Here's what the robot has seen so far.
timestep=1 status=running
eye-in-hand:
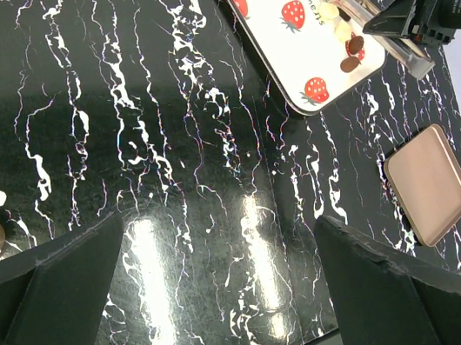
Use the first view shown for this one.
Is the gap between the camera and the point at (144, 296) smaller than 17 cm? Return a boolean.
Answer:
false
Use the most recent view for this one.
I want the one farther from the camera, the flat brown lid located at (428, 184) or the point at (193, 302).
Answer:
the flat brown lid located at (428, 184)
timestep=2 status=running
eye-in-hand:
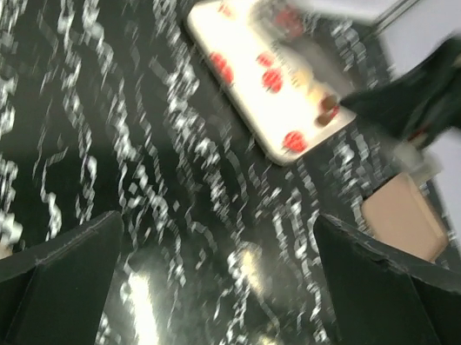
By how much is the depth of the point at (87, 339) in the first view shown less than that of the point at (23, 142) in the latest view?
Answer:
33.8 cm
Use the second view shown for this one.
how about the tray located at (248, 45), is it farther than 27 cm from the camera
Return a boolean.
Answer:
true
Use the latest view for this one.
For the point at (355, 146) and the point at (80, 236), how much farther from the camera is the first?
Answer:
62.0 cm
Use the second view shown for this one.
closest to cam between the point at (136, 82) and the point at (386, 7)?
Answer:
the point at (136, 82)
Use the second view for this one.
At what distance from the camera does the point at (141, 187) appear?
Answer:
50.1 cm
